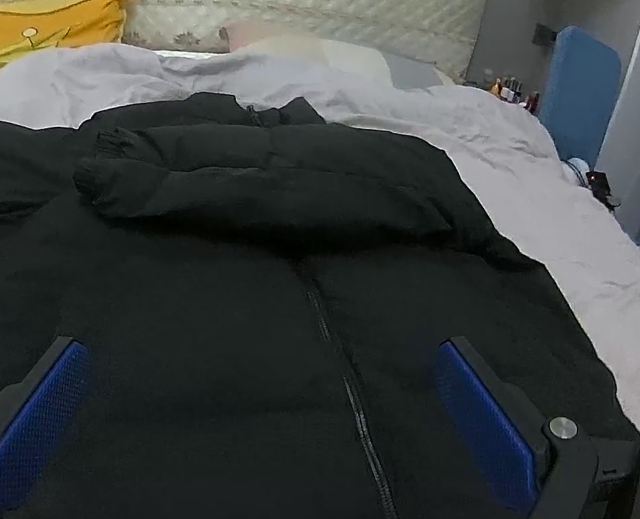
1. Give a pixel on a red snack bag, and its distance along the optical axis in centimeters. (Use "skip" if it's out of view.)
skip
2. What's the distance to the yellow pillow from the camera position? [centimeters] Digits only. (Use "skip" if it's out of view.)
75.3
